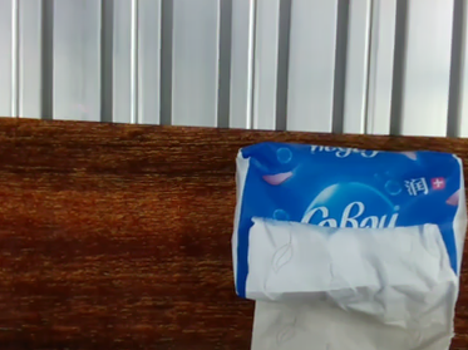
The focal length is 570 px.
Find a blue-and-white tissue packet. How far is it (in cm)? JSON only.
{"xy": [350, 232], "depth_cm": 35.0}
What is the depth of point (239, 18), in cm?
39.1
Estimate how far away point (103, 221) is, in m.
0.397
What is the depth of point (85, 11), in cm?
38.9
